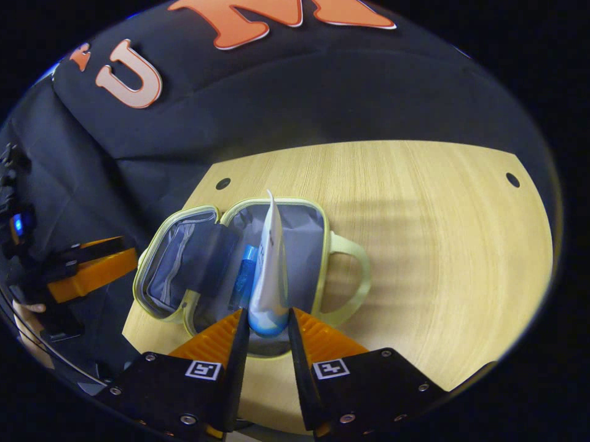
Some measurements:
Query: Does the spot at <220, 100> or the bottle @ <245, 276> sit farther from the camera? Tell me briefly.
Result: Probably the spot at <220, 100>.
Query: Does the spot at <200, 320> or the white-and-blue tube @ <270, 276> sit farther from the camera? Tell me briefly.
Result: Probably the spot at <200, 320>.
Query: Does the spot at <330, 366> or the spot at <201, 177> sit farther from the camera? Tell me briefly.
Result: Probably the spot at <201, 177>.
